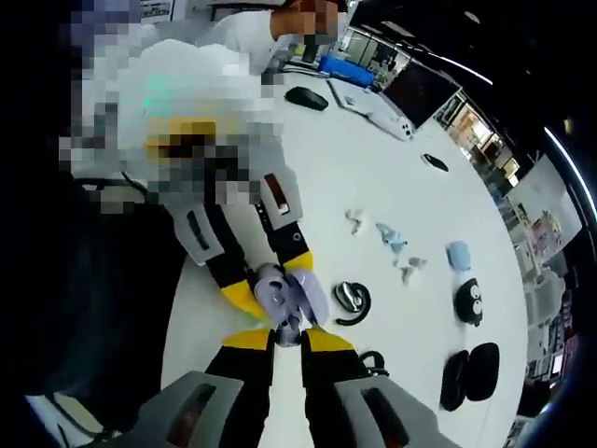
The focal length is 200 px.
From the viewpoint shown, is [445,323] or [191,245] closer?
[191,245]

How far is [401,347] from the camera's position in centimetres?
19.7

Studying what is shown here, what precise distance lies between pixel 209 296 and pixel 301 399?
136 mm

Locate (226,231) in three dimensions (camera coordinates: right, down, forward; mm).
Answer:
(-46, -3, 133)

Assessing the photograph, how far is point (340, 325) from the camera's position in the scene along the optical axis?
20.0 cm

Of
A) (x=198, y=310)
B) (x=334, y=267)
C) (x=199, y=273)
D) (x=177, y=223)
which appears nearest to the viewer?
(x=177, y=223)

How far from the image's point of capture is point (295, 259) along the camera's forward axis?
0.494ft

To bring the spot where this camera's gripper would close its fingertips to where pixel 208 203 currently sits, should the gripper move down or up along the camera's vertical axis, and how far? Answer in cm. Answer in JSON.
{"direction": "up", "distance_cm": 7.6}

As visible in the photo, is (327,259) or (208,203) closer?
(208,203)

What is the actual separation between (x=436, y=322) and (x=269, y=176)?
33.5 cm

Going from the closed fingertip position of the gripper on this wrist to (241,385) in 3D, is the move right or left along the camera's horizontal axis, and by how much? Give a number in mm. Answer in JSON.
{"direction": "left", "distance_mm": 28}

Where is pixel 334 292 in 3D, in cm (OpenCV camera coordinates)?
(4.9, 6.6, 21.6)

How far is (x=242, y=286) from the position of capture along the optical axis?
0.150m

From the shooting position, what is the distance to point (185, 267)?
0.198 meters

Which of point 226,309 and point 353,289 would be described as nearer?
point 226,309

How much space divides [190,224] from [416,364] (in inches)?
11.71

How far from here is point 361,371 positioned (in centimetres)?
6.0

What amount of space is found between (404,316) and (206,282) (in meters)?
0.263

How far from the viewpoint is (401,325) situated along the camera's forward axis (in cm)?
22.1

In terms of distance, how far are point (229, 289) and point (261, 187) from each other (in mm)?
85

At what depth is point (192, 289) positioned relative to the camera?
182 mm

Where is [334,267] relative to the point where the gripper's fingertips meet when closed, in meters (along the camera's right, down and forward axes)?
(0.040, -0.017, 0.103)

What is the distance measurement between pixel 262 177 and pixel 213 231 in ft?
0.162

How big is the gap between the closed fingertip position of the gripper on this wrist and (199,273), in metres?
0.135

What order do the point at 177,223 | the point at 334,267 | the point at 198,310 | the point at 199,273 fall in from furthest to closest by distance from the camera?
the point at 334,267 → the point at 199,273 → the point at 198,310 → the point at 177,223

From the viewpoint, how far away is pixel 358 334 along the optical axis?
0.200 meters

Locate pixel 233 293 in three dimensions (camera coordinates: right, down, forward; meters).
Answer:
(-0.048, 0.047, 0.152)
